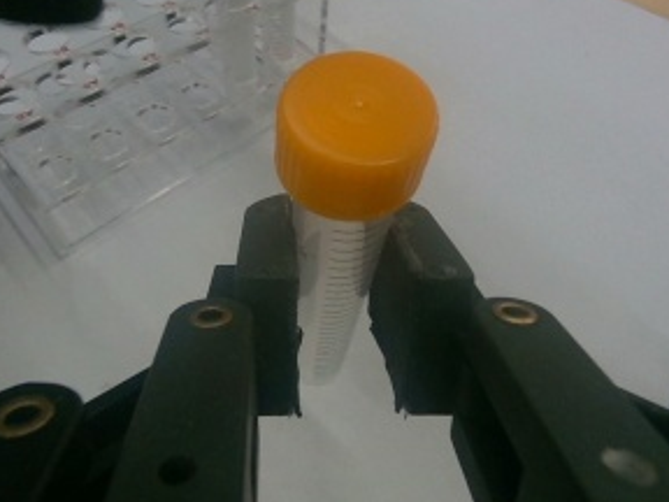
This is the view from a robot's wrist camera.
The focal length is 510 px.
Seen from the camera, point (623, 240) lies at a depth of 0.240 meters.
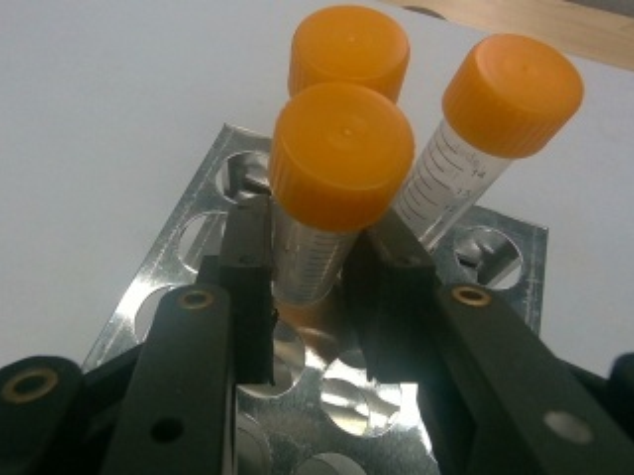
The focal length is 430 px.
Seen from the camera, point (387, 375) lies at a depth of 0.088 meters.
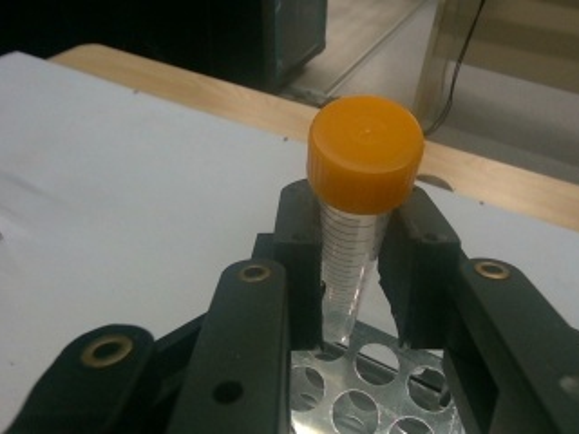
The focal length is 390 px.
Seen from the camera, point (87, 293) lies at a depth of 0.281 meters.
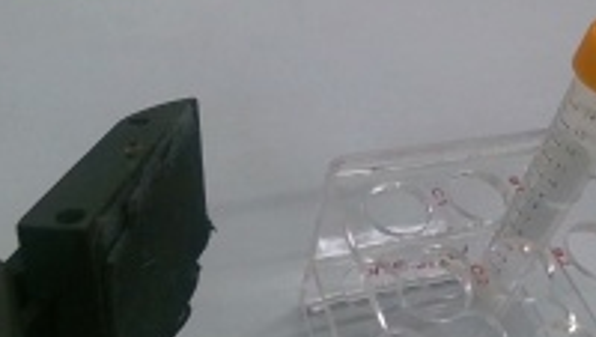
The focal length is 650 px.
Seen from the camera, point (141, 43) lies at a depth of 0.309 meters.
